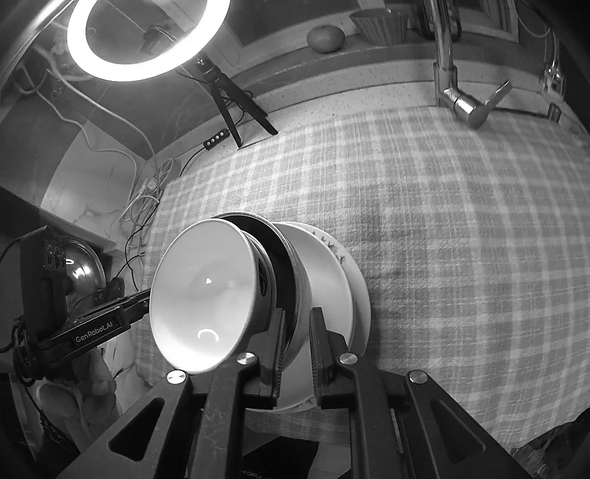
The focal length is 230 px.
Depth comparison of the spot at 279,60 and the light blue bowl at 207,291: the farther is the spot at 279,60.
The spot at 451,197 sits twenty centimetres from the camera.
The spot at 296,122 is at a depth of thirty-nine centimetres.
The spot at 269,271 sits fourteen centimetres from the camera.
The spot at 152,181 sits forty-nine centimetres from the camera.
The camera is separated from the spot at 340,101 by thirty-six centimetres.
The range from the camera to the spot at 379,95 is thirty-three centimetres.
